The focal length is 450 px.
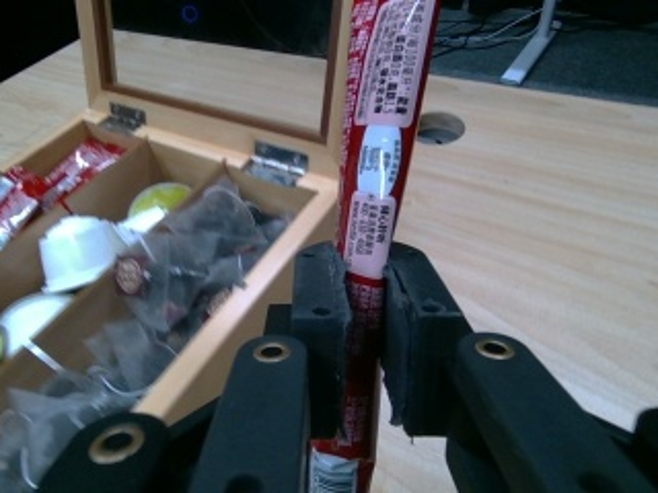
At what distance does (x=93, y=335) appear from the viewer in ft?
0.694

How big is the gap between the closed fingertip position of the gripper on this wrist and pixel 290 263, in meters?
0.104

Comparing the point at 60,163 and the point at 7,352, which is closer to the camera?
the point at 7,352

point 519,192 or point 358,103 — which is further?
point 519,192

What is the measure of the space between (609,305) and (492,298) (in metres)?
0.064

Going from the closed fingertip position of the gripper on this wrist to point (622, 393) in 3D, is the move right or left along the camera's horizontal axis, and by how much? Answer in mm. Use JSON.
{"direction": "right", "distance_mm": 139}

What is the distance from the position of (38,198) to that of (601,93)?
1.682 metres

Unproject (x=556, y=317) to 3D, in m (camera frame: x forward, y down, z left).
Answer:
(0.255, 0.040, -0.129)

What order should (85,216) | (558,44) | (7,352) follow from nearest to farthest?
(7,352)
(85,216)
(558,44)

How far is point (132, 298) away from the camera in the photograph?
0.207 metres

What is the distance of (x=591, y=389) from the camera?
0.227m

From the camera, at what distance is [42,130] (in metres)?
0.467

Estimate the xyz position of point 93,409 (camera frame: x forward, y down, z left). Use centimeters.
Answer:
(17.7, 6.6, 9.5)

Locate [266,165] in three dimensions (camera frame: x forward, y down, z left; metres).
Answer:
(0.260, -0.047, 0.037)

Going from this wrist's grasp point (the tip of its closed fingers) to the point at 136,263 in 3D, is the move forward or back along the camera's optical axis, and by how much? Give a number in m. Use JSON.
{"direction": "forward", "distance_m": 0.096}

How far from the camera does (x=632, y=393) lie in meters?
0.223

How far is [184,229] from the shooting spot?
8.99 inches

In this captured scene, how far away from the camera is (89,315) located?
0.687 ft

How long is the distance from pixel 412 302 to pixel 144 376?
15.6cm

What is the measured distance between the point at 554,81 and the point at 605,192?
4.830 feet

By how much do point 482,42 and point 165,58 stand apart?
1604 millimetres

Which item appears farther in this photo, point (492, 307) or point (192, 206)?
point (492, 307)

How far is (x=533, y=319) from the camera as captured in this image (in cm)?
25.6

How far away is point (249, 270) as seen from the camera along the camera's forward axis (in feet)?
0.746

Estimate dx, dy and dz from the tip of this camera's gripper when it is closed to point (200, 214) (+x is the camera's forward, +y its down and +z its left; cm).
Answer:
(12.4, -2.4, 7.5)

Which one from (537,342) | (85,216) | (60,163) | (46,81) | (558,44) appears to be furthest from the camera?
(558,44)

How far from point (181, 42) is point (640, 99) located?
1468mm
